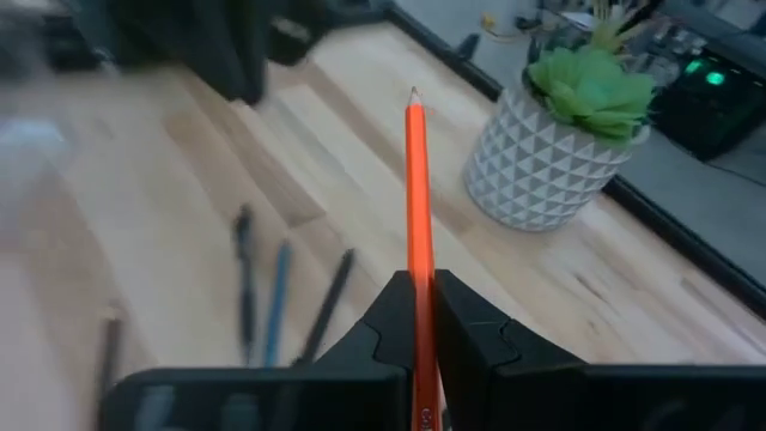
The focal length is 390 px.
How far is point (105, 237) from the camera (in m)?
0.304
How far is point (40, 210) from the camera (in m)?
0.306
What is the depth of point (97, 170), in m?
0.341
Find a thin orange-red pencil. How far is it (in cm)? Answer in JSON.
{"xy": [419, 205], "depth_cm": 12.2}
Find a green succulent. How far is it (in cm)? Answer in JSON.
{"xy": [596, 96], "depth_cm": 30.8}
